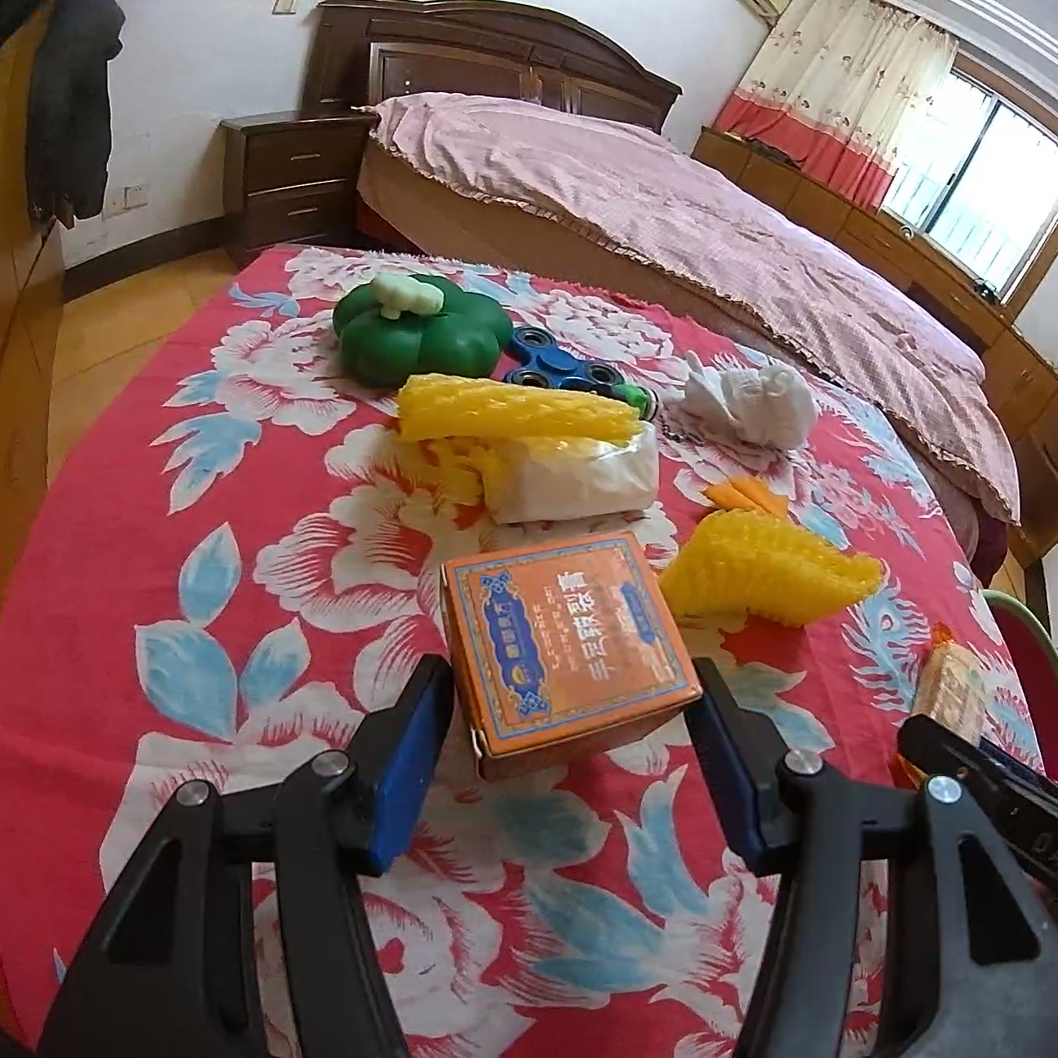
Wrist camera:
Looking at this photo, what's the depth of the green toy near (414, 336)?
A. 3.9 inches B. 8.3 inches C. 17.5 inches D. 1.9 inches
B. 8.3 inches
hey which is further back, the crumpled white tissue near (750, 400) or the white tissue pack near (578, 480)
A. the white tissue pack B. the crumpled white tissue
B. the crumpled white tissue
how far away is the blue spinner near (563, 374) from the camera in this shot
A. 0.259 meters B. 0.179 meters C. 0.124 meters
A. 0.259 meters
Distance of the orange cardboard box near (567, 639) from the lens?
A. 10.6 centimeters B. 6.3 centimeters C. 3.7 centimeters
A. 10.6 centimeters
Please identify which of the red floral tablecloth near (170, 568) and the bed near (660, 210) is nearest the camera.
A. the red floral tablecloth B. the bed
A. the red floral tablecloth
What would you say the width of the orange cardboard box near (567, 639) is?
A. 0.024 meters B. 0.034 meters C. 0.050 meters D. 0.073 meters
C. 0.050 meters
